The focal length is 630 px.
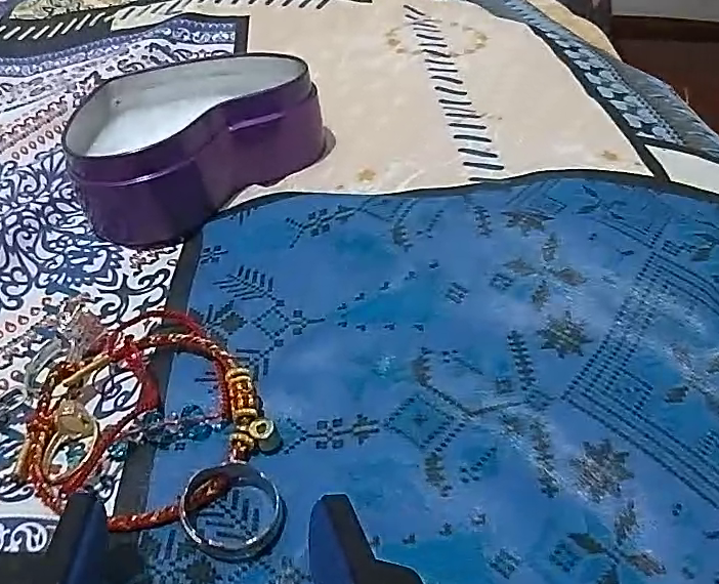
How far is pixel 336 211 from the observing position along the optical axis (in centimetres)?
19.7

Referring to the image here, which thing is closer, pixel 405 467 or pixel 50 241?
pixel 405 467

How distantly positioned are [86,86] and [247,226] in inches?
6.44

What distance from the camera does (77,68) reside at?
1.060ft

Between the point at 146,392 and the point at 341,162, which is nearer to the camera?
the point at 146,392

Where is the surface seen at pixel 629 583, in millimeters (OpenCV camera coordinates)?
(58, 55, 111)

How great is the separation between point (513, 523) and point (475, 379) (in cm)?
3.7

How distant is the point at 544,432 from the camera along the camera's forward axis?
5.35 inches

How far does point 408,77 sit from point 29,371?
210 mm

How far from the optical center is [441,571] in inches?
4.58

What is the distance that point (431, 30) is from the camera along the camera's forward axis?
0.323 meters

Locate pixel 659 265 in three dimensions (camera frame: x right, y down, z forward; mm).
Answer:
(82, -9, 158)

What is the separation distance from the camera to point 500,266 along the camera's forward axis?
0.553 ft

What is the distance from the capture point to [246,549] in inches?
4.77

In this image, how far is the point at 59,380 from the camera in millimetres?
157

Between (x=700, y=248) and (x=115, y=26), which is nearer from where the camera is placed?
(x=700, y=248)

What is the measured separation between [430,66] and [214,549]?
24.6cm
